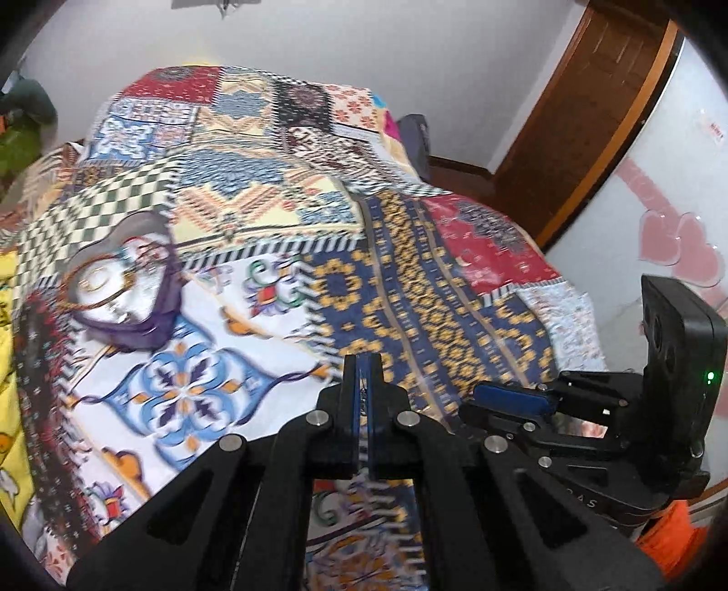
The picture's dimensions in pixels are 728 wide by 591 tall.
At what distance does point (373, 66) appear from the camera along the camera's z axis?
1.098 metres

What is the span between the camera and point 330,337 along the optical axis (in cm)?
20.3

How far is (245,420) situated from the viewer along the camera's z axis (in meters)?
0.143

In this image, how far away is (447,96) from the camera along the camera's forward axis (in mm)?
1352

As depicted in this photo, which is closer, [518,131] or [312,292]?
[312,292]

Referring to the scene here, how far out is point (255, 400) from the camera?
15.3 centimetres

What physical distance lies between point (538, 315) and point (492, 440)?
19.7 cm

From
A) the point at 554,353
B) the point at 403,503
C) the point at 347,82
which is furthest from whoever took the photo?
the point at 347,82

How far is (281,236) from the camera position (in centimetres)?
21.1

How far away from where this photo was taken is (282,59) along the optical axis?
936 mm

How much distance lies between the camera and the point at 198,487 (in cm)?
4.6

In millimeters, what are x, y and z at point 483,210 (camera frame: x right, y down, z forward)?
(157, -110, 338)

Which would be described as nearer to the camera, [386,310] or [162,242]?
[162,242]

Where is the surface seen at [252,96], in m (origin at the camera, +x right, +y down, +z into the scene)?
(-0.255, -0.445, 0.478)

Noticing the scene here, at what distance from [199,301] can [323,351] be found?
0.097 metres

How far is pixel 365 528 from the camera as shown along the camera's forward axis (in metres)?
0.122

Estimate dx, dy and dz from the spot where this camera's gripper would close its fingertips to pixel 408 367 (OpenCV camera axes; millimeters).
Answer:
(33, 22, 76)

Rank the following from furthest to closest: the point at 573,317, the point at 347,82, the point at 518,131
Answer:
the point at 518,131, the point at 347,82, the point at 573,317

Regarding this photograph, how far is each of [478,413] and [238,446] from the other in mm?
140

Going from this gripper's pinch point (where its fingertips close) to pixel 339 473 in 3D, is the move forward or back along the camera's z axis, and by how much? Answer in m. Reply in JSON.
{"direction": "back", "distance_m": 0.066}

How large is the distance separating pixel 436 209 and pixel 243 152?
0.840 ft

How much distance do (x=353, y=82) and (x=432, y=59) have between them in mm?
479

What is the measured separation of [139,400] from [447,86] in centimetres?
186.4

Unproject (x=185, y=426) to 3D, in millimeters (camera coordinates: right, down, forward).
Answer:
(-103, 76, 123)

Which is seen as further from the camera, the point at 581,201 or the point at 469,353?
the point at 581,201

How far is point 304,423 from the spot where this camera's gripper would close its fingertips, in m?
0.058

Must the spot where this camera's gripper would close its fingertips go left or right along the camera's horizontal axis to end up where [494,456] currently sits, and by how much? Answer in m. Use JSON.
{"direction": "right", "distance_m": 0.035}
